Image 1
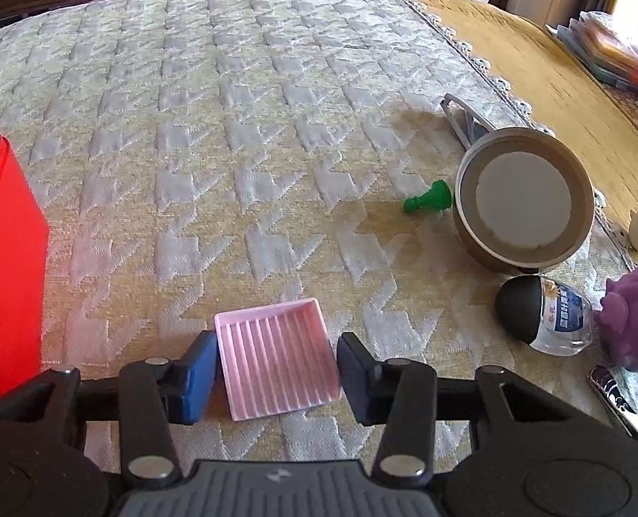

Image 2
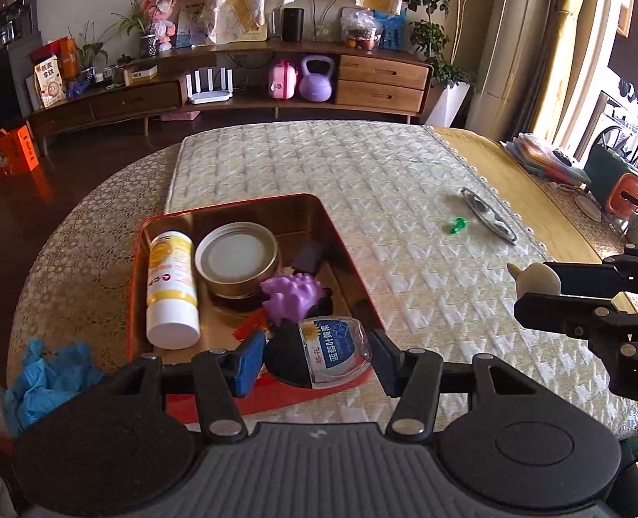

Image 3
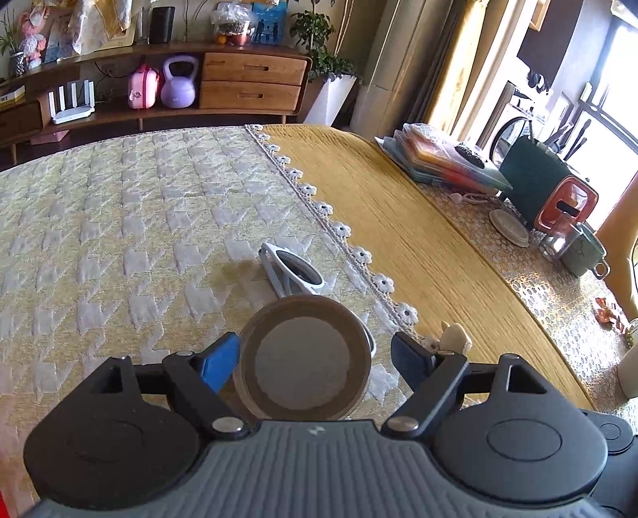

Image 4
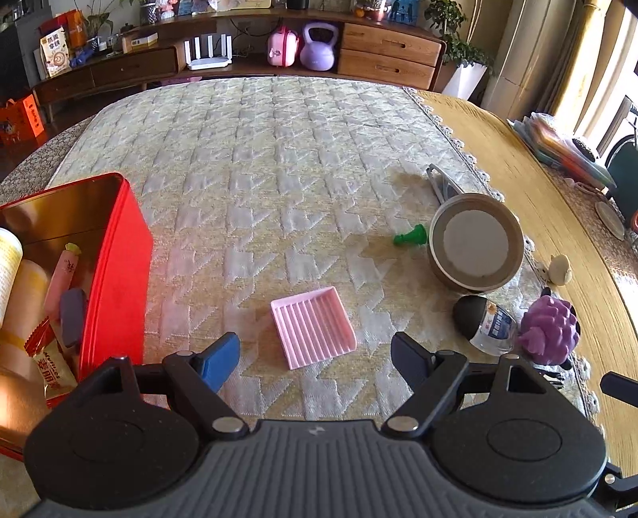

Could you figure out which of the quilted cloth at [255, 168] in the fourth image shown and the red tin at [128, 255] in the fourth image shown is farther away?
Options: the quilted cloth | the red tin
the quilted cloth
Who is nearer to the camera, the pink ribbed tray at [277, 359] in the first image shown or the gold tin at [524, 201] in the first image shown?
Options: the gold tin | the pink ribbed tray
the pink ribbed tray
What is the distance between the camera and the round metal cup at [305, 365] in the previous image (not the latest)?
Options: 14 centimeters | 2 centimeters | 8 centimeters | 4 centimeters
14 centimeters
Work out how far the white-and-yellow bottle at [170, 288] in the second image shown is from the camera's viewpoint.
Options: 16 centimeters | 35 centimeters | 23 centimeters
23 centimeters
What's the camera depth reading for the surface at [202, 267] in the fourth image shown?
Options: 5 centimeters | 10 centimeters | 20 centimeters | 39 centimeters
20 centimeters
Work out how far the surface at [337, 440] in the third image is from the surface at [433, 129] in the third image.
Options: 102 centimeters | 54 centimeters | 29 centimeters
54 centimeters
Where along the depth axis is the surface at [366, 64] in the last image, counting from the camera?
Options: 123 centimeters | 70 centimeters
123 centimeters
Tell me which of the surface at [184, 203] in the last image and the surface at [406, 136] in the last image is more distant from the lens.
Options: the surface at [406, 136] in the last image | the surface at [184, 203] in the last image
the surface at [406, 136] in the last image
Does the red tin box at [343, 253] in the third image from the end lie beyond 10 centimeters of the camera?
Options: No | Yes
Yes
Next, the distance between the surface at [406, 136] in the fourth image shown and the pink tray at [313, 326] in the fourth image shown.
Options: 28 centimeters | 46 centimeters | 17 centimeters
28 centimeters
